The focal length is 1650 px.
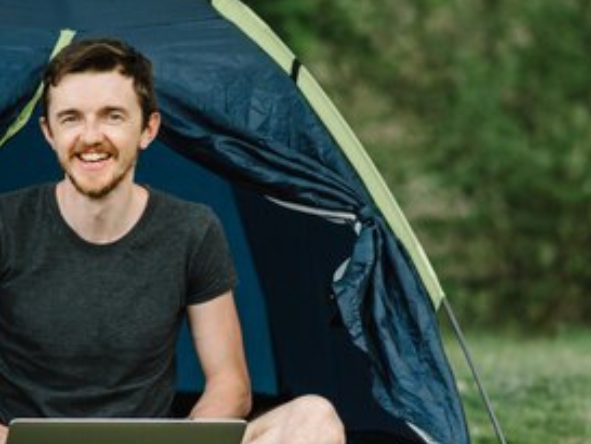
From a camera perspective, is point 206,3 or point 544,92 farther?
point 544,92

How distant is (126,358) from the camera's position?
418 centimetres

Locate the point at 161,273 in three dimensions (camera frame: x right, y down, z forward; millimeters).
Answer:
(-343, 133, 4217)

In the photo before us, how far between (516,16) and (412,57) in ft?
2.66

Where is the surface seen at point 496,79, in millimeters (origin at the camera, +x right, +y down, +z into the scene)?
(1331, -945, 10920)

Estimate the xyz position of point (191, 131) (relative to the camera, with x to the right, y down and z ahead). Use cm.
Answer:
(-28, -24, 439)

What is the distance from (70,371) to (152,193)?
20.3 inches

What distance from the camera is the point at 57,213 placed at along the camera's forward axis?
4.23 m

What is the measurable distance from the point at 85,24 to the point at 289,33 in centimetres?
620

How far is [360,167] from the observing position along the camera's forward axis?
4513 millimetres

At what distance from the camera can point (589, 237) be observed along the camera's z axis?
10.9 m

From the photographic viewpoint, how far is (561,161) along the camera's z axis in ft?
35.0

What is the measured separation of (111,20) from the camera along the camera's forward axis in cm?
464

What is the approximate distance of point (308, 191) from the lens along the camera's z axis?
4359 millimetres

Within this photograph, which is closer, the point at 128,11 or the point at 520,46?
the point at 128,11

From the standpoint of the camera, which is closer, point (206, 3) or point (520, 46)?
point (206, 3)

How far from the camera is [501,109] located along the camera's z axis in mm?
11055

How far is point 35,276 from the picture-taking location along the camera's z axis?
4.16m

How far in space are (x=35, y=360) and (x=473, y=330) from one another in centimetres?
686

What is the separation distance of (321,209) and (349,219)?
8 cm

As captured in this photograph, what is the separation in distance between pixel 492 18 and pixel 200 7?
22.6ft
